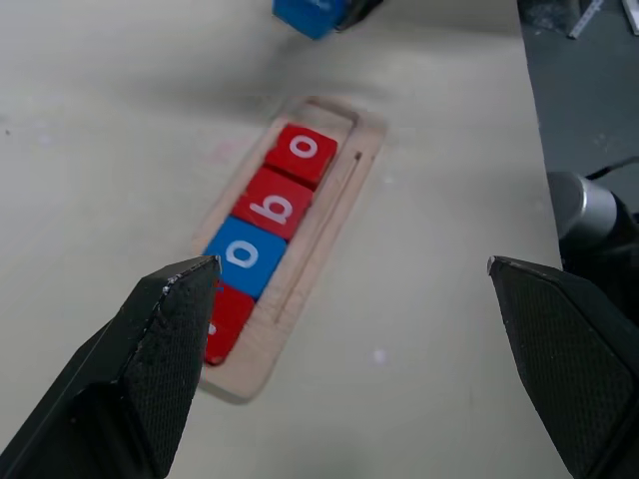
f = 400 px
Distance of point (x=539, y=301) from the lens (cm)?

Around 8.0 cm

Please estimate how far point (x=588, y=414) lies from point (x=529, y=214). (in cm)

Around 16.8 cm

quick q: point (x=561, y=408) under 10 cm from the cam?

Yes

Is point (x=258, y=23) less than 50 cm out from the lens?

Yes

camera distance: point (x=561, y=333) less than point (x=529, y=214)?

Yes

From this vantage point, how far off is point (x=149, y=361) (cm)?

Around 6.5 cm

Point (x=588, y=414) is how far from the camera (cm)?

Around 6.5 cm

